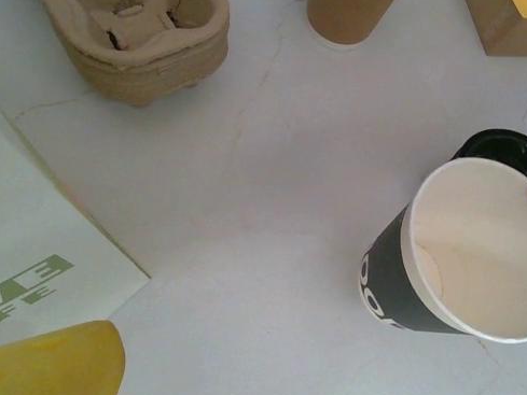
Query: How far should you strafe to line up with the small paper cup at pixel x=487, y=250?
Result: 91 mm right
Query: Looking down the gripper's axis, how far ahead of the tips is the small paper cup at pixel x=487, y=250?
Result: Approx. 136 mm
